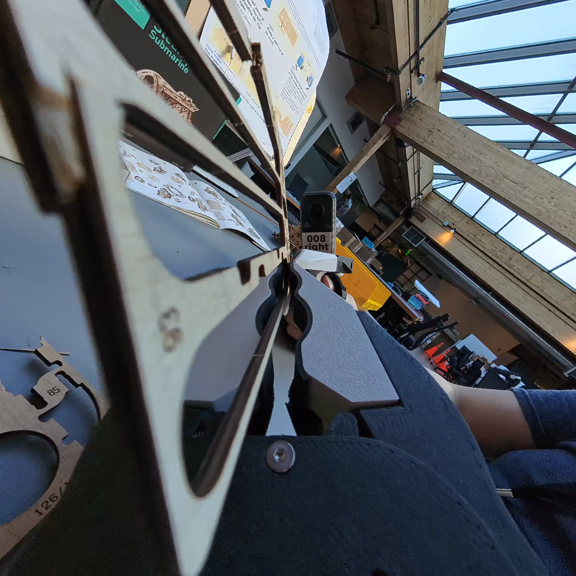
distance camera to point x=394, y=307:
193.4 cm
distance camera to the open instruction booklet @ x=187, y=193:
36.9 cm
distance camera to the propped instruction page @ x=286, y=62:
52.8 cm
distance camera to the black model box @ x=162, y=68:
33.8 cm
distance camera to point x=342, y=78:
471.9 cm
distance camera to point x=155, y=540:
4.0 cm
